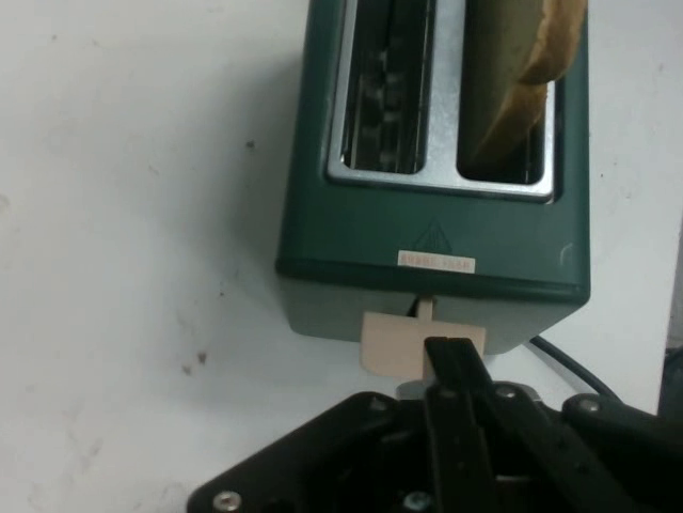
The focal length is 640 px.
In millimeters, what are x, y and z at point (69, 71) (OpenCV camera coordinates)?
(-189, -129, 454)

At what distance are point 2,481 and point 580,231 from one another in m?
0.346

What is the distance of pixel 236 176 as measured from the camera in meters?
0.433

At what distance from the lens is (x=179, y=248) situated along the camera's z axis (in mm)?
418

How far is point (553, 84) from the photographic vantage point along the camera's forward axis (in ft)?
0.900

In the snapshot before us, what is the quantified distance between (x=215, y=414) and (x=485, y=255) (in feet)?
0.696

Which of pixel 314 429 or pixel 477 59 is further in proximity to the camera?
pixel 477 59

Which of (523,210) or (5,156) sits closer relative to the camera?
(523,210)

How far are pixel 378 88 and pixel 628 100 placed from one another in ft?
0.626

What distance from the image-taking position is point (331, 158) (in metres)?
0.265

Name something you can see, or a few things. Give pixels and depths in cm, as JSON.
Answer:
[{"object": "small label", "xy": [437, 262], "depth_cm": 25.2}, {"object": "lever", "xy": [400, 348], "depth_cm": 25.8}]

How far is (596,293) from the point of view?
0.412m

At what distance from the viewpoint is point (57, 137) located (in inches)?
17.30

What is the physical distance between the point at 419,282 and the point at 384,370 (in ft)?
0.125

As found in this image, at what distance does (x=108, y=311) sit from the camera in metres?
0.406

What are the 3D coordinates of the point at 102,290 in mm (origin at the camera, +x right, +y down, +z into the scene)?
(-151, 22, 410)

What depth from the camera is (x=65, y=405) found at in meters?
0.390
